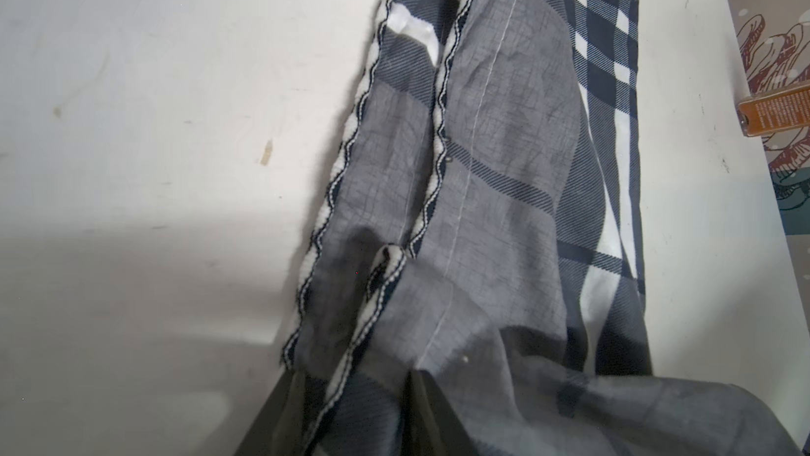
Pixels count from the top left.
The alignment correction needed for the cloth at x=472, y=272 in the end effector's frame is 42 mm to the right and 9 mm up.
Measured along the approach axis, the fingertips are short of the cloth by 35 mm.
